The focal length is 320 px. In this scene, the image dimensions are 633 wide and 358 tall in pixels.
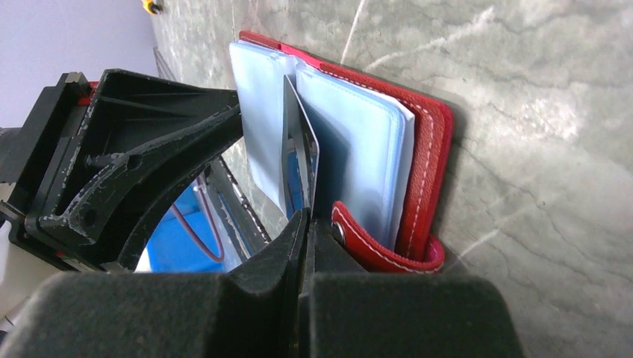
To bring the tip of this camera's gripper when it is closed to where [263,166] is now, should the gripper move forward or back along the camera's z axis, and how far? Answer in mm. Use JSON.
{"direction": "forward", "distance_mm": 53}

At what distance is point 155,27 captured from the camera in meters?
0.57

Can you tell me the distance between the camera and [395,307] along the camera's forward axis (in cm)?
3.1

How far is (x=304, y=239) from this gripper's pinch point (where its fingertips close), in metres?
0.04

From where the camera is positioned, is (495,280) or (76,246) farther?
(76,246)

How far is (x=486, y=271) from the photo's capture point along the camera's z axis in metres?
0.09

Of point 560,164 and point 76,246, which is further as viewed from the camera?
point 76,246

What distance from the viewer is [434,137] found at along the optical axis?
84 mm

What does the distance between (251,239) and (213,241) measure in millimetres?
304

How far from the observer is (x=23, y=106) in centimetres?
60.6

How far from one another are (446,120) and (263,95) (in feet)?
0.36

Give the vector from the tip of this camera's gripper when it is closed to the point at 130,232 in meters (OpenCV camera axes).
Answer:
(-0.100, 0.012, 0.028)

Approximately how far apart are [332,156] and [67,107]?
151 millimetres

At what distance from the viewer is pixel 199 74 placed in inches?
13.75

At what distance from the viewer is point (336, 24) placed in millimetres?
115

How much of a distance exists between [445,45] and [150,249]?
620 millimetres

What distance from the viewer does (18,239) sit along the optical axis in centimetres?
13.5

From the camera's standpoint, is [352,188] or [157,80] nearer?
[352,188]

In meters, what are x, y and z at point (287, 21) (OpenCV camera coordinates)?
(-0.016, -0.070, 0.144)

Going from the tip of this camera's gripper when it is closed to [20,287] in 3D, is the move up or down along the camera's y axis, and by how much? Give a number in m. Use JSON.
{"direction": "down", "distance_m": 0.028}

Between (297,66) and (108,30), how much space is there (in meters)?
0.66

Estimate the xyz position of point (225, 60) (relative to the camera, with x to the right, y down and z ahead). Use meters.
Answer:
(-0.075, -0.091, 0.249)

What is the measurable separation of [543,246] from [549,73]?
0.04m

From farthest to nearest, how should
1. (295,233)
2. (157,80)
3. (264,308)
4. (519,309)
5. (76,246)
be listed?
(157,80) → (76,246) → (295,233) → (519,309) → (264,308)

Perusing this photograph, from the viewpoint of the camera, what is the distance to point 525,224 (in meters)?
0.07

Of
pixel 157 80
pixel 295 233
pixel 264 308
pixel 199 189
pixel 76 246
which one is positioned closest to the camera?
pixel 264 308

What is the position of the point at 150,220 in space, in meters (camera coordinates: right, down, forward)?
(-0.101, 0.025, 0.190)
